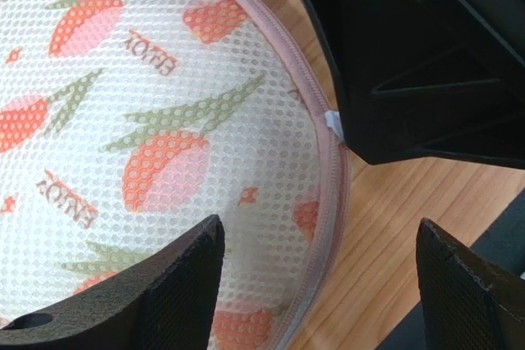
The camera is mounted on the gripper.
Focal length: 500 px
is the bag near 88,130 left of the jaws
Yes
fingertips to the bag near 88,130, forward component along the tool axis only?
0.030 meters
